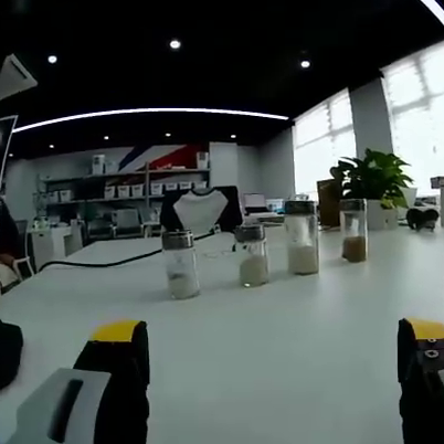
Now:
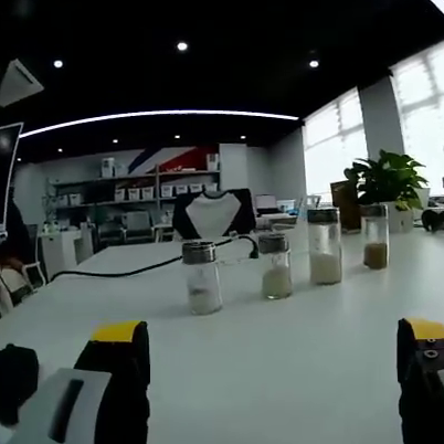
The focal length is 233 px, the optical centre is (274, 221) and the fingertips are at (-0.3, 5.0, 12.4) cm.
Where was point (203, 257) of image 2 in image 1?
[181, 243]
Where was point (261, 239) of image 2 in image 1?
[239, 229]
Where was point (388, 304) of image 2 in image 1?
[370, 297]
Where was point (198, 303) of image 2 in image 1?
[176, 287]
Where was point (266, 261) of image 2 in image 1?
[244, 251]
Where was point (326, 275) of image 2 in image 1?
[304, 266]
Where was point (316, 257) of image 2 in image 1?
[295, 249]
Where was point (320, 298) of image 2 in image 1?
[297, 287]
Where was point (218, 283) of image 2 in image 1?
[195, 268]
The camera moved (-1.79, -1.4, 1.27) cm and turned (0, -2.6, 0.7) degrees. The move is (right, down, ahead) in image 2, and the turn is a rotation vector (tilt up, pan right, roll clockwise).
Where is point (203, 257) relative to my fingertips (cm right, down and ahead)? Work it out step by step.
Same point in image 1: (181, 243)
Lens distortion: small
With the camera's turn undone = (181, 243) rotated by (0, 2.6, -0.7) degrees = (193, 244)
Disparity in y = 244 − 257 = -13 px
Pixels from centre = 244 − 221 = 23 px
Depth = (focal length × move down − pixels from centre × move ahead) / disparity = (233 × (-1.4) − 23 × 1.27) / (-13) = (-326.2 − 29.21) / (-13) = -355.41 / (-13) = 27.3 cm
Right of the camera ≈ -8.7 cm
Down from the camera ≈ 4.4 cm
Offset = (right, down, depth) − fingertips = (-8.7, 4.4, 27.3) − (-0.3, 5.0, 12.4) = (-8.4, -0.6, 14.9) cm
Between the fingers? no
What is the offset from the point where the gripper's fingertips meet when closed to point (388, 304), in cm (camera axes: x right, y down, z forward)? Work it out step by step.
Same point in image 1: (370, 297)
Lens distortion: too large to triangulate
Estimated depth ≈ 26.1 cm
Right of the camera ≈ 14.6 cm
Down from the camera ≈ 10.6 cm
Offset = (right, down, depth) − fingertips = (14.6, 10.6, 26.1) − (-0.3, 5.0, 12.4) = (14.9, 5.6, 13.7) cm
Between the fingers? no
